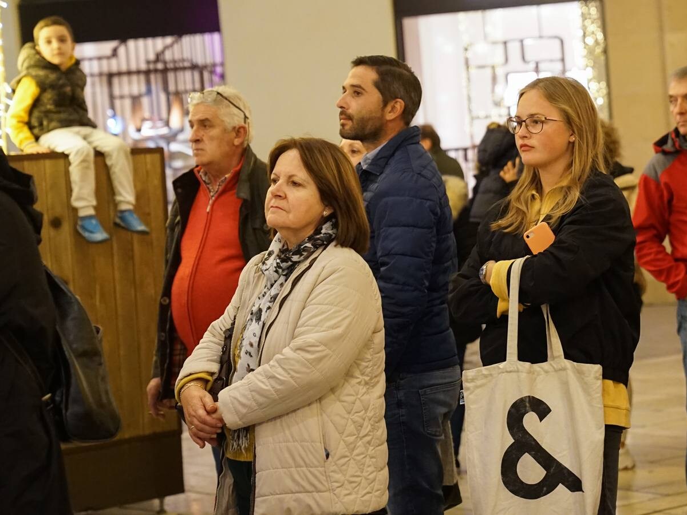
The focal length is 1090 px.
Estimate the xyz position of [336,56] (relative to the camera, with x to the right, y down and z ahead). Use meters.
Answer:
(-0.07, -1.93, 10.44)

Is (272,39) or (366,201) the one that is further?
(272,39)

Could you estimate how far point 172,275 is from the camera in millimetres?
4182

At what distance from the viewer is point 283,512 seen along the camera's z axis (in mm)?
2603

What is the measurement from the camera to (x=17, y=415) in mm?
2808

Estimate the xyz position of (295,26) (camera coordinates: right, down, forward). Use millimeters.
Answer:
(-463, -2242, 10506)

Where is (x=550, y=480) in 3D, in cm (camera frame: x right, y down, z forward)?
(54, 58, 283)

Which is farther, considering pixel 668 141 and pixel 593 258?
pixel 668 141

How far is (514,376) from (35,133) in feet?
13.0

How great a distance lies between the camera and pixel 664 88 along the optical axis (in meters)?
13.4

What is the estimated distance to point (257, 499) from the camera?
264 cm

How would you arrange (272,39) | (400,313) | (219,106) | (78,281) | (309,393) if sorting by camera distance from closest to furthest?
(309,393), (400,313), (219,106), (78,281), (272,39)

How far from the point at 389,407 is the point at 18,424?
1.20 metres

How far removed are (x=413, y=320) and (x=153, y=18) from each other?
9250mm

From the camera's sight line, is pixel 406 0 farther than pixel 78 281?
Yes

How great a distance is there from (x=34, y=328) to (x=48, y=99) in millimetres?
3410

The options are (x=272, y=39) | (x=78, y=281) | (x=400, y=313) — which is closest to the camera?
(x=400, y=313)

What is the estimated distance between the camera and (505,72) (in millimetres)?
13491

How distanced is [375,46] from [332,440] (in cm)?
835

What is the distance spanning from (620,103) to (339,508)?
11730 millimetres

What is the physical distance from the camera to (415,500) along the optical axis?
3485 millimetres

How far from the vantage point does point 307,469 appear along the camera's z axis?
2597 millimetres

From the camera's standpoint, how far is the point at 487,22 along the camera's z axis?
13.4 meters
